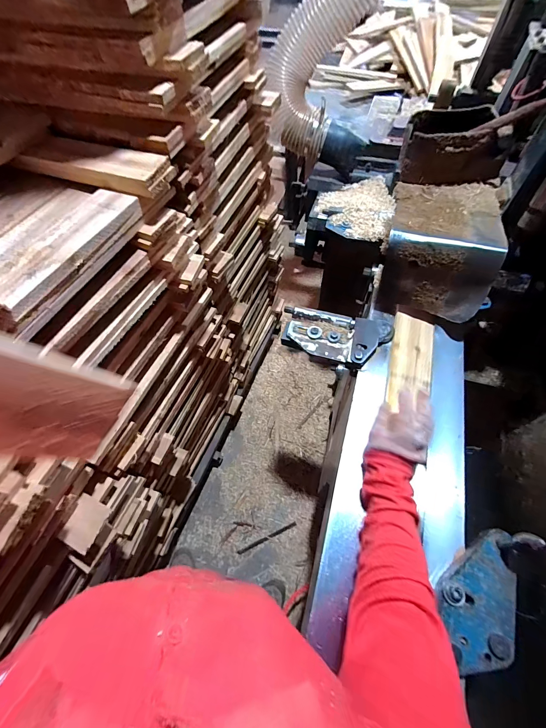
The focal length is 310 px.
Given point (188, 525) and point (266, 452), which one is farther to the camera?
point (266, 452)

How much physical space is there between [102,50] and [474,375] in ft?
3.507

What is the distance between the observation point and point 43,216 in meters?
0.526

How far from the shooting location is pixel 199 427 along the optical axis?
3.582 feet

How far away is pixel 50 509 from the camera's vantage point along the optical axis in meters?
0.520

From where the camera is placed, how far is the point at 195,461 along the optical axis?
117.9 centimetres

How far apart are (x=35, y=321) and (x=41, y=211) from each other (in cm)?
23.6

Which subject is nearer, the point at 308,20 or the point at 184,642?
the point at 184,642

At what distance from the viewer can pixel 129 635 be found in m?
0.222

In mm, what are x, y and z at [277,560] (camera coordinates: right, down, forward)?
(16, 726, 1147)

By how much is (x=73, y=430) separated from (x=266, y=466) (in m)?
1.146

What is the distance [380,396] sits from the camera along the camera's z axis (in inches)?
24.10

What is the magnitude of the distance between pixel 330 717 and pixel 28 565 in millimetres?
574

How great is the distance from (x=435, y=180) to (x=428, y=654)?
789 mm

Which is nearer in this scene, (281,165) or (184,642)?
(184,642)

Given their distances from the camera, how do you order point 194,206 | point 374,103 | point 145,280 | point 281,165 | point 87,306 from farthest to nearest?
point 281,165 → point 374,103 → point 194,206 → point 145,280 → point 87,306

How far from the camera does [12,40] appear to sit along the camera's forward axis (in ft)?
1.671

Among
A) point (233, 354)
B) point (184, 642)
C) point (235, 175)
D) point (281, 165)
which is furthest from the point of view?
point (281, 165)

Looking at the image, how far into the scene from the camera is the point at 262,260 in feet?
3.846

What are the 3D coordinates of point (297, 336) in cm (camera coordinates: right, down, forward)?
(5.4, -6.2, 69.1)

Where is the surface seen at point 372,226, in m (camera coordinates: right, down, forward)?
(0.272, -0.377, 0.854)

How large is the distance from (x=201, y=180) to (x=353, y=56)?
6.104ft

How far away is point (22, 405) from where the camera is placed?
0.231m
